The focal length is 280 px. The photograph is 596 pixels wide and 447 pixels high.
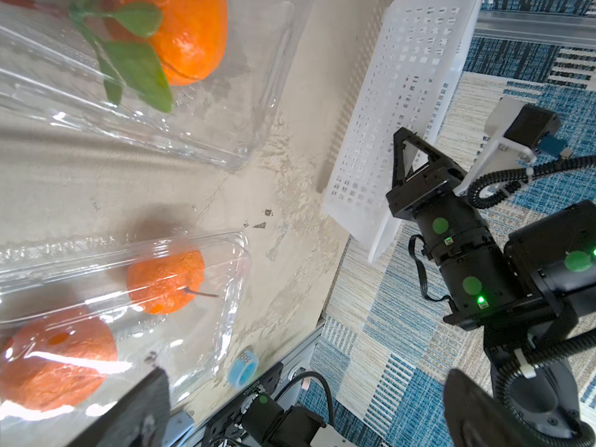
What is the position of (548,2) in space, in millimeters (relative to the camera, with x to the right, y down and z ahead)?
(429, -354, 459)

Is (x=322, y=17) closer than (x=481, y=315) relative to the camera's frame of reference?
No

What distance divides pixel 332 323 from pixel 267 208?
0.52 metres

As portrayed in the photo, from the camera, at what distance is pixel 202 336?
1.099 ft

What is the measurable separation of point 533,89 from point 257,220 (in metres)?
0.58

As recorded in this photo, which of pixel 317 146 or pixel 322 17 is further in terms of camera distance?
pixel 317 146

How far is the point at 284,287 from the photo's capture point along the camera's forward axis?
0.47 m

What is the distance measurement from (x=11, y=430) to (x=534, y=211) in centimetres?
74.4

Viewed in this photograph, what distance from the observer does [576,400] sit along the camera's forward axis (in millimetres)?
229

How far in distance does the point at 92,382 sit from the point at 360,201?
0.34 meters

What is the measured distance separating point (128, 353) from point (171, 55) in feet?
0.78

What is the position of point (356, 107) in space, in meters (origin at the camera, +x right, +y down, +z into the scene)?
(0.090, -0.169, 0.429)

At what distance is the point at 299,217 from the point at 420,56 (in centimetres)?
26.1

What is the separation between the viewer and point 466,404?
8.3 cm

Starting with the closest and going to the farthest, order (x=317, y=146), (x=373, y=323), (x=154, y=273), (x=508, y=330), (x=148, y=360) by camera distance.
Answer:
(x=154, y=273) < (x=508, y=330) < (x=148, y=360) < (x=317, y=146) < (x=373, y=323)

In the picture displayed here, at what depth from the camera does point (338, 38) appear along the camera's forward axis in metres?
0.34

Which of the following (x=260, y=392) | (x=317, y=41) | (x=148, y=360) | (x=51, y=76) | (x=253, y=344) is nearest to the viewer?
(x=51, y=76)

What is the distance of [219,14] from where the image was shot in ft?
0.48

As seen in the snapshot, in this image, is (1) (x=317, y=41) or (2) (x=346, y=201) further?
(2) (x=346, y=201)

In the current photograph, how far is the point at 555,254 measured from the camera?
210mm

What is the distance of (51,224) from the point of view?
17.2 cm

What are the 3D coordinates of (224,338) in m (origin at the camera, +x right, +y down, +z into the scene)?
(-0.097, 0.142, 0.375)

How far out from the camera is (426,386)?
2.119 feet
